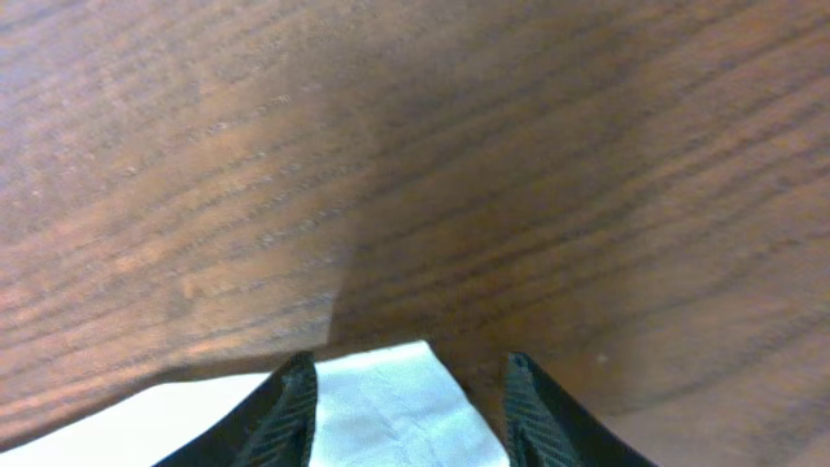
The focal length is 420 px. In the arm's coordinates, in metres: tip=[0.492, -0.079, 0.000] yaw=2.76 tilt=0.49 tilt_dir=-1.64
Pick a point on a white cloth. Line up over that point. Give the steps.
White cloth: at (398, 420)
Where the gripper would land: (416, 374)
Gap right in the picture ≈ -0.005 m
Gap up in the picture ≈ -0.013 m
Picture right, in the arm's axes = (cos(yaw), sin(yaw)) = (cos(2.76), sin(2.76)) = (-0.928, 0.372)
Picture up, in the arm's axes = (-sin(yaw), cos(yaw)) = (-0.372, -0.928)
Move = gap right * picture right + gap up * picture up = -0.005 * (-0.928, 0.372) + (-0.013) * (-0.372, -0.928) = (0.009, 0.010) m
Goal = tip + move = (0.492, -0.079) + (0.009, 0.010) = (0.501, -0.069) m
Length of the move = sqrt(0.009^2 + 0.010^2) = 0.013 m
Lined up before the move (within 0.02 m)? 0.013 < 0.02, so yes
